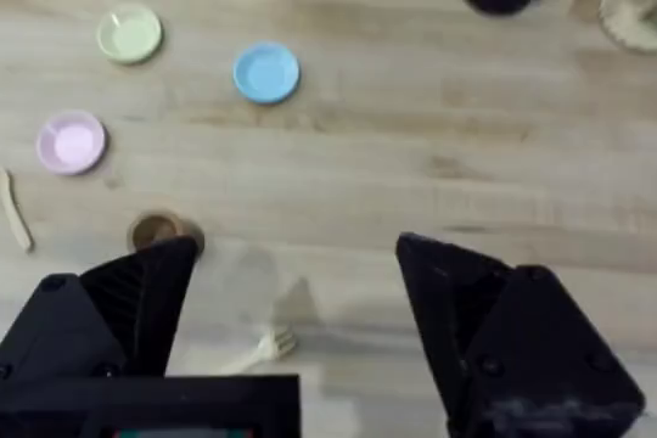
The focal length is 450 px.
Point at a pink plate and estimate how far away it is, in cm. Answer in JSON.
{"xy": [72, 135], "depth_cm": 52.7}
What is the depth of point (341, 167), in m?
0.513
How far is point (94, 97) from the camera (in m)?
0.544
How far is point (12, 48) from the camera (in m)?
0.565
